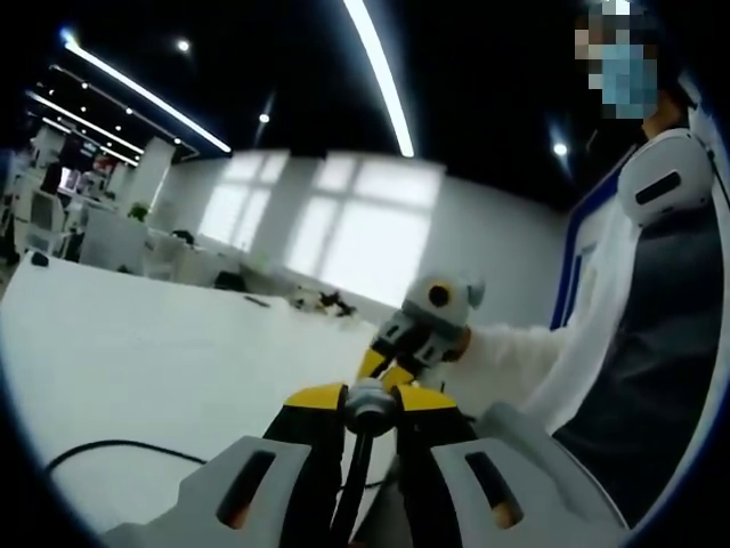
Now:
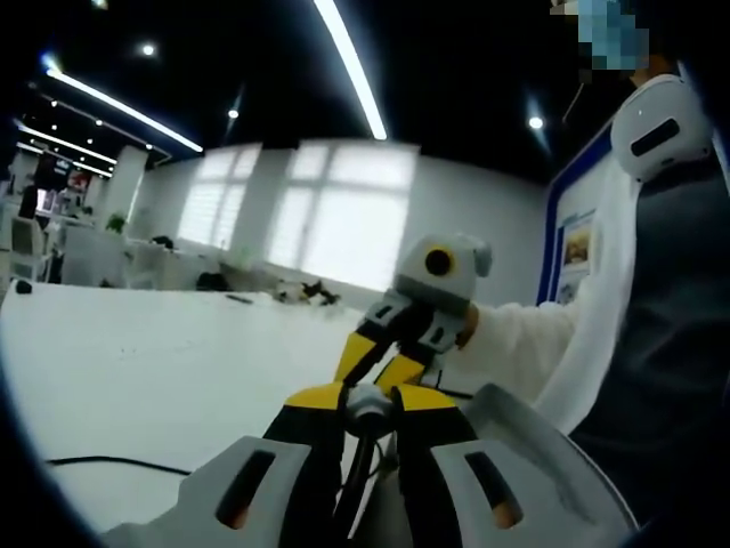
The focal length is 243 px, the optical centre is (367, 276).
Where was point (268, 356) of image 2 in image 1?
[282, 360]
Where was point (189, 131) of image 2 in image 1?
[218, 131]
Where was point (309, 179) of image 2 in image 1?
[334, 190]
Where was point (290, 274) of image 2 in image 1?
[308, 282]
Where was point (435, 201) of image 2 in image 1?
[457, 222]
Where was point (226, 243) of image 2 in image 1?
[247, 245]
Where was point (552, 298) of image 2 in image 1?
[565, 326]
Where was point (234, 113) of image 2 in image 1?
[265, 118]
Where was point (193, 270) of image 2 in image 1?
[212, 267]
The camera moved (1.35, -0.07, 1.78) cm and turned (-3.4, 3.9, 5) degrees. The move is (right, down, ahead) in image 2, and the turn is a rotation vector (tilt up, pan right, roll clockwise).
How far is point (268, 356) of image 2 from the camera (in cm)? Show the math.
In image 1: (282, 360)
Lens distortion: too large to triangulate
Estimated depth ≈ 67.5 cm
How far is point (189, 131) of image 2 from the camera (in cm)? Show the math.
In image 1: (218, 131)
Lens distortion: too large to triangulate
Estimated depth ≈ 277.7 cm
